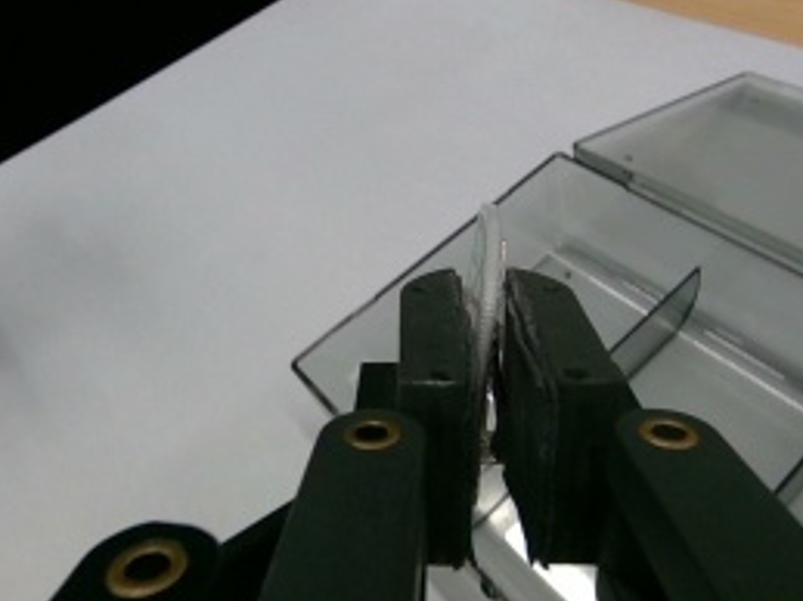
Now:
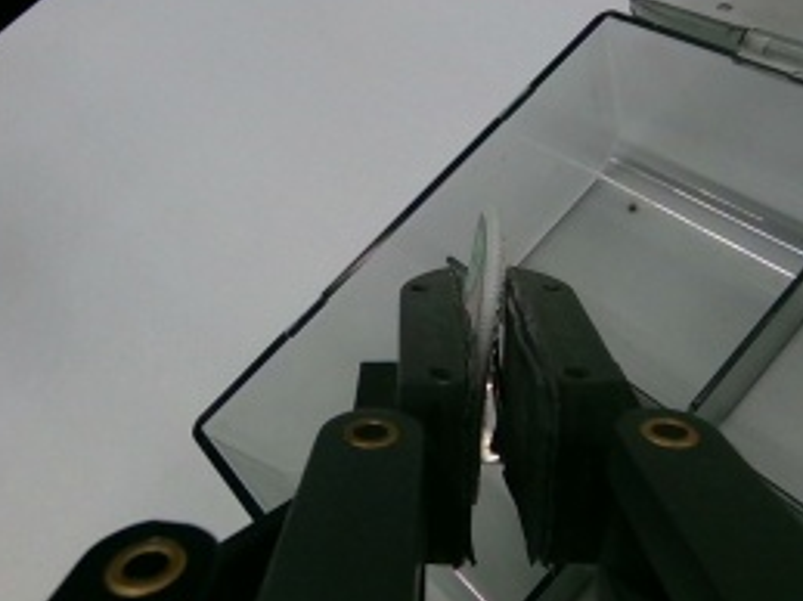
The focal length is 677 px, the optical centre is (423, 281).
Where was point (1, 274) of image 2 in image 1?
[106, 278]
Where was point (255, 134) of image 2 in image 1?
[313, 202]
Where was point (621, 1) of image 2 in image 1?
[569, 147]
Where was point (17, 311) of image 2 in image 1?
[119, 305]
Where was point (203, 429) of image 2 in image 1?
[298, 360]
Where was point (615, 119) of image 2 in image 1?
[561, 218]
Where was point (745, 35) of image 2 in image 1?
[632, 176]
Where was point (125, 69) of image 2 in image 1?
[212, 143]
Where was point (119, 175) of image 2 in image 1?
[205, 218]
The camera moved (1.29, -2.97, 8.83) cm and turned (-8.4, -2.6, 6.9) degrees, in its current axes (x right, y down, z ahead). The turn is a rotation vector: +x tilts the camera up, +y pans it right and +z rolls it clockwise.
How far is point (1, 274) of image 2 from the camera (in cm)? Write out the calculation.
Same point in image 1: (106, 278)
Lens distortion: small
With the camera's turn undone = (106, 278) rotated by (8.4, 2.6, -6.9) degrees = (137, 215)
Disparity in x = 137 - 1 = 136 px
Pixels from centre = 137 - 423 = -286 px
Depth = (focal length * move right - pixels from centre * move ahead) / disparity = (677 * 1.29 - (-286) * 8.83) / 136 = (873.33 - (-2525.38)) / 136 = 3398.71 / 136 = 25.0 cm
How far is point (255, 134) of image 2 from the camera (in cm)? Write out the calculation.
Same point in image 1: (313, 202)
Lens distortion: small
With the camera's turn undone = (313, 202) rotated by (8.4, 2.6, -6.9) degrees = (327, 112)
Disparity in x = 327 - 255 = 72 px
Pixels from centre = 327 - 423 = -96 px
Depth = (focal length * move right - pixels from centre * move ahead) / disparity = (677 * 1.29 - (-96) * 8.83) / 72 = (873.33 - (-847.68)) / 72 = 1721.01 / 72 = 23.9 cm
